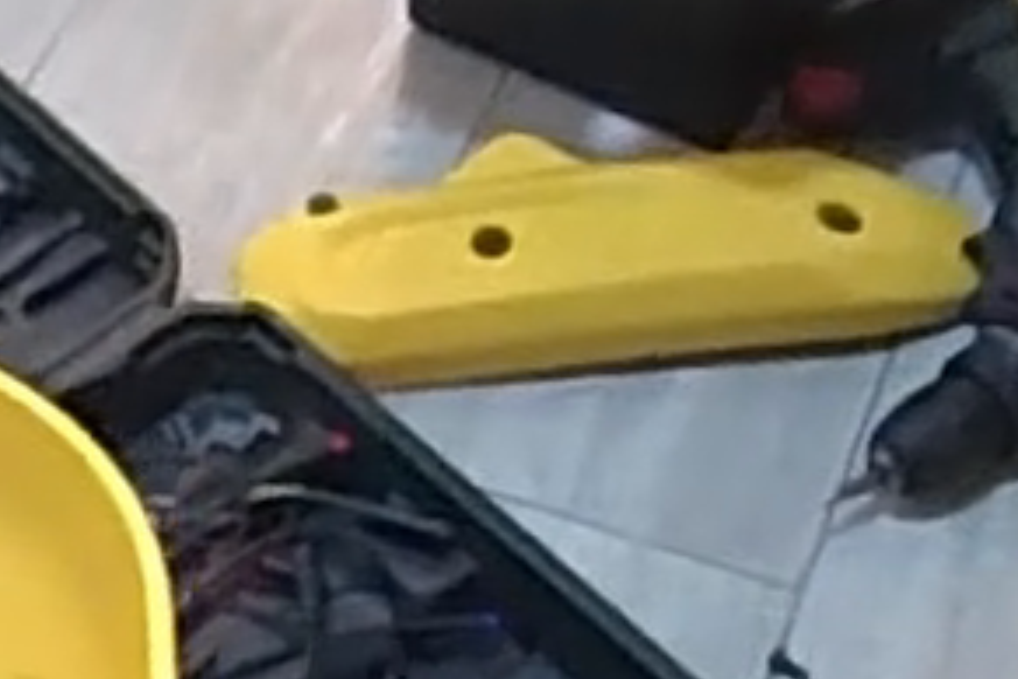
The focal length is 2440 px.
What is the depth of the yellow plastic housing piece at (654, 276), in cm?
100.0
